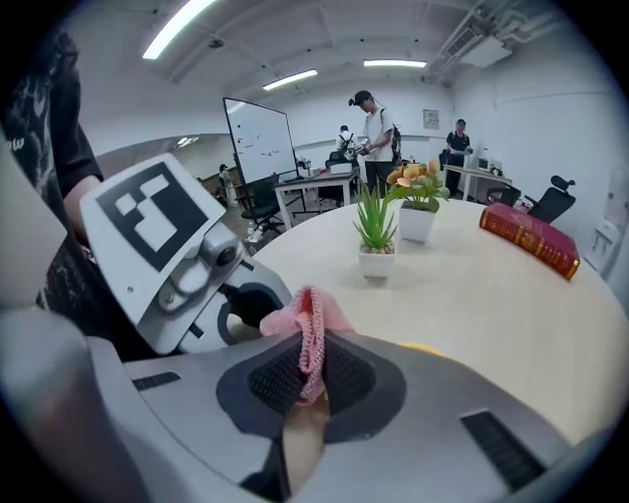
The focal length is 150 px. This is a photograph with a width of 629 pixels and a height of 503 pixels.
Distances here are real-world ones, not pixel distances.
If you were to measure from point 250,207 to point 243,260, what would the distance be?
1.674 m

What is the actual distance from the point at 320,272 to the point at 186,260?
8.00 inches

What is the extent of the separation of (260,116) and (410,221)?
7.250 ft

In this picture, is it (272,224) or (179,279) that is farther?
(272,224)

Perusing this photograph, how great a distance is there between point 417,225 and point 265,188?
1.992 meters

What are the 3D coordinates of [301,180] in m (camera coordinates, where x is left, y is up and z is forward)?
(0.134, 0.734, 1.480)

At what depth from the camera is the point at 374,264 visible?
0.202 m

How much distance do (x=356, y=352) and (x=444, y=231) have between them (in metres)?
0.379

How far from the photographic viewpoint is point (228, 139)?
351.4cm

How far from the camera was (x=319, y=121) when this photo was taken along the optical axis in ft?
11.444

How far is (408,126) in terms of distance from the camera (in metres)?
2.956

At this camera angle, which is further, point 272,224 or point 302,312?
point 272,224

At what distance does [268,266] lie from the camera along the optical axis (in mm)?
304

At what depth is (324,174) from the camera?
1658 millimetres

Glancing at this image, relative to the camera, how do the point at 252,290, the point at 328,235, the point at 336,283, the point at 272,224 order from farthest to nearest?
the point at 272,224 → the point at 328,235 → the point at 336,283 → the point at 252,290

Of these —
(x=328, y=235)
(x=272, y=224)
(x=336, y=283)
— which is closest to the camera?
(x=336, y=283)

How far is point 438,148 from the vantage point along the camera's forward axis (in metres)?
2.918

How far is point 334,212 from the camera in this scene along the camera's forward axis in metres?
0.516

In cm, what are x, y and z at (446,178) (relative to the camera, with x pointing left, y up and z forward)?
(-295.5, 165.3, 257.2)

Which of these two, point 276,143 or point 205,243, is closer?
point 205,243

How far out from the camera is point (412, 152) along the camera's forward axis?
10.712ft

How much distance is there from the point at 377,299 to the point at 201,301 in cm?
19.3

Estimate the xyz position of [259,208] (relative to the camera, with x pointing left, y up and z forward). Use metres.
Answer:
(0.709, 0.557, 1.855)
